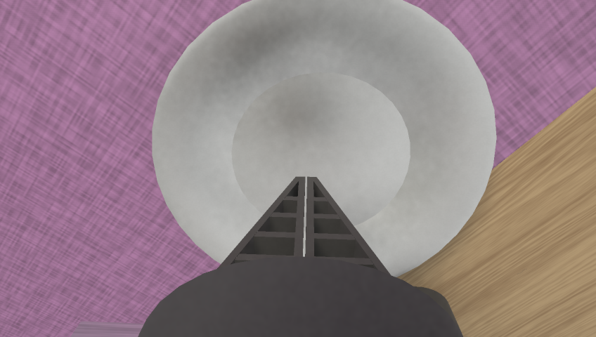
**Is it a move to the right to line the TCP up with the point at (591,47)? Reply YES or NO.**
YES

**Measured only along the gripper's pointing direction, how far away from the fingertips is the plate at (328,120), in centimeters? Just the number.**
3.0

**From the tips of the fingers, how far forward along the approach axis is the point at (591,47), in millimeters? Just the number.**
36

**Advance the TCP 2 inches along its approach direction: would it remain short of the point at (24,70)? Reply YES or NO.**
NO

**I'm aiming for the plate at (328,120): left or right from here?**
right

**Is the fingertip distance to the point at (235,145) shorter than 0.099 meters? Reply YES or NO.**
YES

